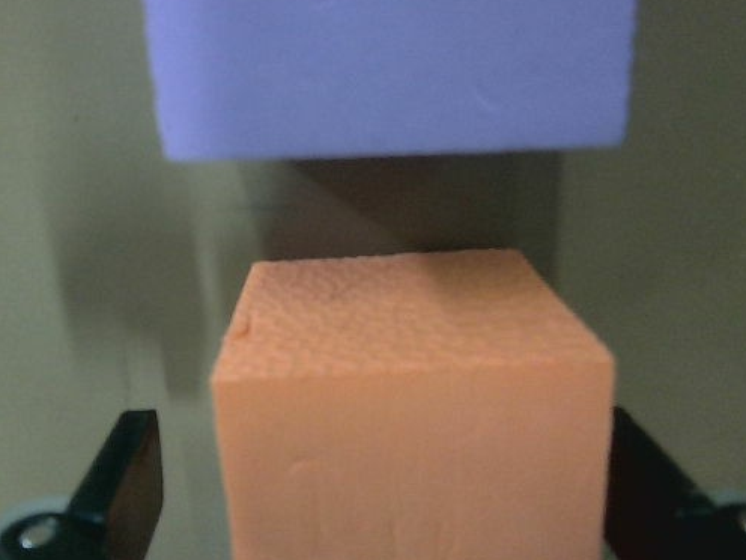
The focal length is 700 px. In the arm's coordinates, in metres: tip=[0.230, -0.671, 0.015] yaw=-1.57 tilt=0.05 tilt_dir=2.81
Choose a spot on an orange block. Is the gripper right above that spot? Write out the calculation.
Orange block: at (412, 407)
Where the gripper would land: (371, 423)
Offset right in the image ≈ 0.005 m
Offset up in the image ≈ 0.028 m
Image right, in the arm's axes = (cos(yaw), sin(yaw)) = (cos(-1.57), sin(-1.57)) = (0.001, -1.000)
Image up, in the arm's axes = (-sin(yaw), cos(yaw)) = (1.000, 0.001)
Move = offset right × image right + offset up × image up = 0.005 × (0.001, -1.000) + 0.028 × (1.000, 0.001) = (0.028, -0.005) m
Target = tip + move = (0.230, -0.671) + (0.028, -0.005) = (0.258, -0.676) m
Length of the move = √(0.028² + (-0.005)²) = 0.028 m
Lined up (within 0.02 m)? 0.028 ≥ 0.02, so no
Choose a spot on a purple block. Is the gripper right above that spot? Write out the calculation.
Purple block: at (391, 23)
Where the gripper would land: (371, 423)
Offset right in the image ≈ 0.001 m
Offset up in the image ≈ 0.083 m
Image right, in the arm's axes = (cos(yaw), sin(yaw)) = (cos(-1.57), sin(-1.57)) = (0.001, -1.000)
Image up, in the arm's axes = (-sin(yaw), cos(yaw)) = (1.000, 0.001)
Move = offset right × image right + offset up × image up = 0.001 × (0.001, -1.000) + 0.083 × (1.000, 0.001) = (0.083, -0.001) m
Target = tip + move = (0.230, -0.671) + (0.083, -0.001) = (0.313, -0.672) m
Length of the move = √(0.083² + (-0.001)²) = 0.083 m
Lined up (within 0.02 m)? 0.083 ≥ 0.02, so no
